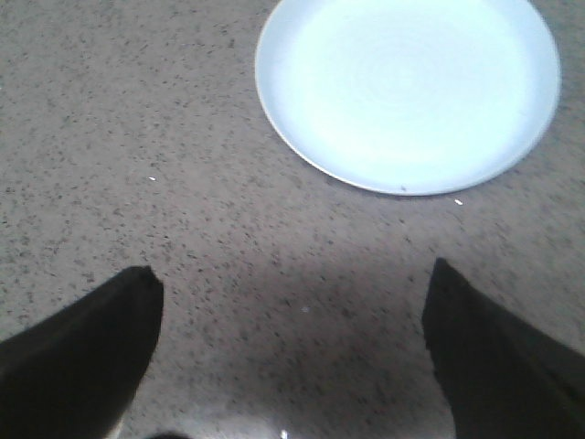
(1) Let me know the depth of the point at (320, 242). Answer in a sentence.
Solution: It's roughly 26.1 centimetres from the lens.
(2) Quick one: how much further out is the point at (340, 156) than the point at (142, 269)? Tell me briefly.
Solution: by 17.3 centimetres
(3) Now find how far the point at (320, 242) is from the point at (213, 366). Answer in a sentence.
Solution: That's roughly 8.9 centimetres.
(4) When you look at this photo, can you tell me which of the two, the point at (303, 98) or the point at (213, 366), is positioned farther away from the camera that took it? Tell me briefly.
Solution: Looks like the point at (303, 98).
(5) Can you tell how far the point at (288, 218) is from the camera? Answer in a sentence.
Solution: That's 27.0 centimetres.
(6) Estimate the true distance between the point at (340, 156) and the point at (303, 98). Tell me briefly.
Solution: Approximately 5.3 centimetres.
